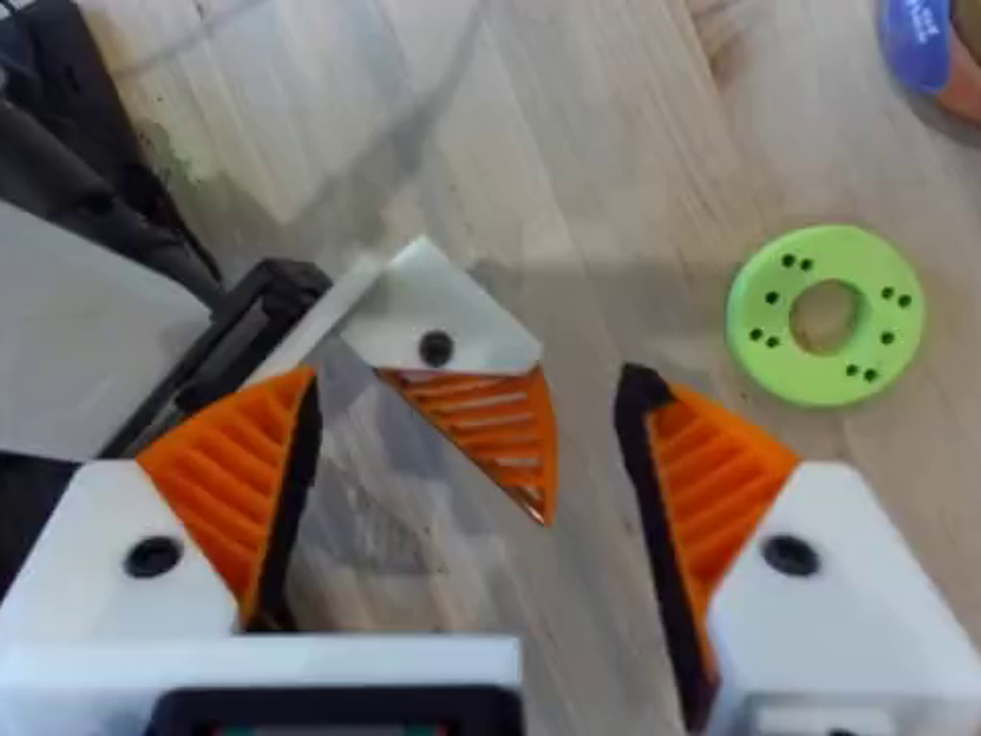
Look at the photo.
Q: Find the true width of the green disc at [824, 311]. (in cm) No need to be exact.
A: 9 cm
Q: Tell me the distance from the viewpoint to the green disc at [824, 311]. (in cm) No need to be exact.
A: 37 cm
